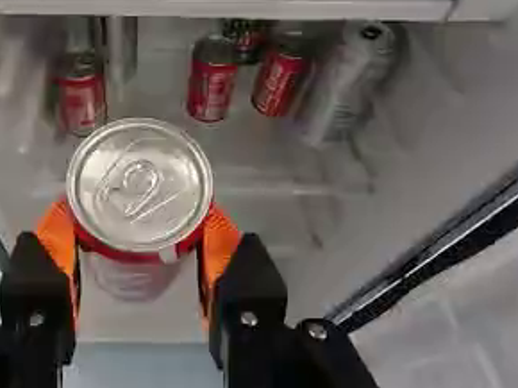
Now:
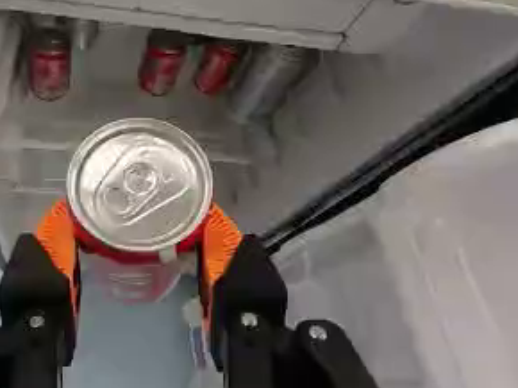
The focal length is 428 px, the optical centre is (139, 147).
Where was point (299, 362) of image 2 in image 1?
on the gripper
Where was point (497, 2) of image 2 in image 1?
out of view
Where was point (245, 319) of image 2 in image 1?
on the gripper
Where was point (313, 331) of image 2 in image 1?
on the gripper
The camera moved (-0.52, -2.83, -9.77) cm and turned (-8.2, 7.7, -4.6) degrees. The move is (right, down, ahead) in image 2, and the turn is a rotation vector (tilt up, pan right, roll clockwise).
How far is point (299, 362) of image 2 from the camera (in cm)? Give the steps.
In image 1: it moves with the camera, so can't triangulate
Depth by eye: about 12.0 cm
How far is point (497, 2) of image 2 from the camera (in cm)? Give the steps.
In image 1: out of view, so can't triangulate
Depth by eye: about 25.8 cm
